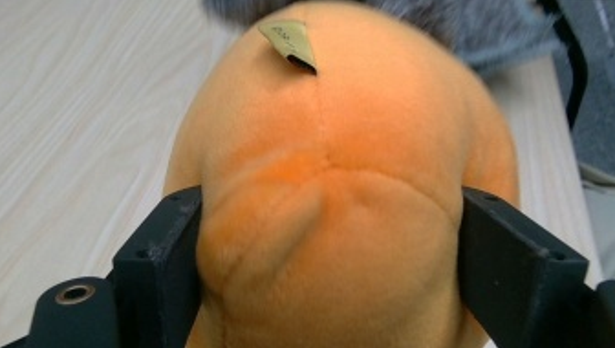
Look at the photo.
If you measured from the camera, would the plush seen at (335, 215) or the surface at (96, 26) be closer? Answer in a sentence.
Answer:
From the camera's viewpoint, the closer of the plush seen at (335, 215) and the surface at (96, 26) is the plush seen at (335, 215).
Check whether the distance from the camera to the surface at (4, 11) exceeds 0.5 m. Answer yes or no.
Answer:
No
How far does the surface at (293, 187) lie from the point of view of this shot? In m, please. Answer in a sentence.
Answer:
The z-distance from the camera to the surface at (293, 187) is 0.073 m.
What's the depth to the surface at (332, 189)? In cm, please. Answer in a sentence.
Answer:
The camera sees the surface at (332, 189) at a depth of 7.4 cm.
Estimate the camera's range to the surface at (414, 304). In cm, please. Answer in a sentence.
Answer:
In this image, the depth of the surface at (414, 304) is roughly 7.6 cm.
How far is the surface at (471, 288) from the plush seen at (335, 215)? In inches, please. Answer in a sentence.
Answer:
The distance of the surface at (471, 288) from the plush seen at (335, 215) is about 1.4 in.
